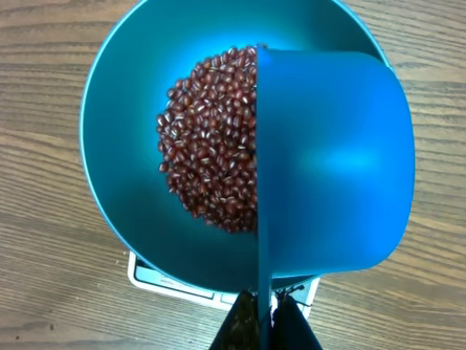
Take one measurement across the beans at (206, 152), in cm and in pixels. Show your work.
True size ≈ 10.8 cm
Opposite edges: (206, 59), (206, 223)
Apparent size = 223 - 59 = 164 px
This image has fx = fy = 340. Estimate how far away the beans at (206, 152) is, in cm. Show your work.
Depth = focal length × true size / apparent size = 340 × 10.8 / 164 = 22.4 cm
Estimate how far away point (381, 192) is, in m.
0.094
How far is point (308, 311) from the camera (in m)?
0.279
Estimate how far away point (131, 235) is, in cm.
18.6
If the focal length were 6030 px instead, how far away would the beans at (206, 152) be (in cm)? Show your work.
Depth = focal length × true size / apparent size = 6030 × 10.8 / 164 = 397.1 cm
